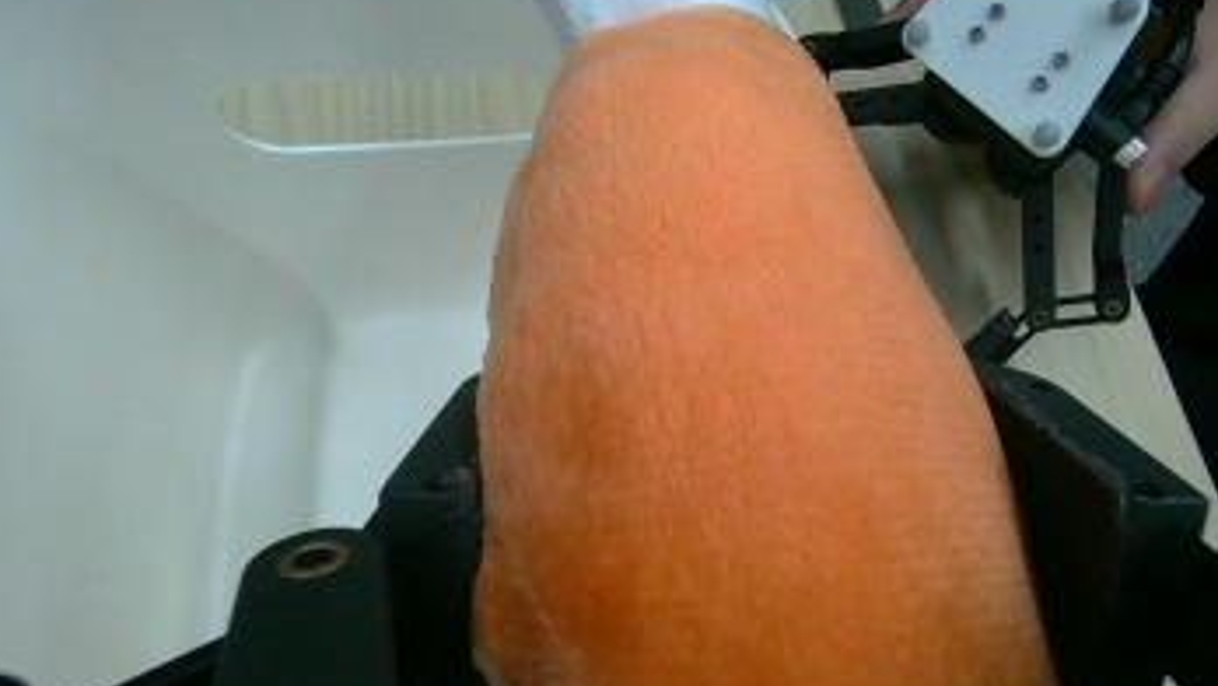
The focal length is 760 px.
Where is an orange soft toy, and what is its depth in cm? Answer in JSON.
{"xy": [754, 607], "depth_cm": 6.0}
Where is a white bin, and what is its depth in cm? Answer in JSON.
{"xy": [215, 288], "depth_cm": 23.2}
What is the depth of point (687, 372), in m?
0.066
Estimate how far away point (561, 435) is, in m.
0.068
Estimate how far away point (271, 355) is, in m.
0.258
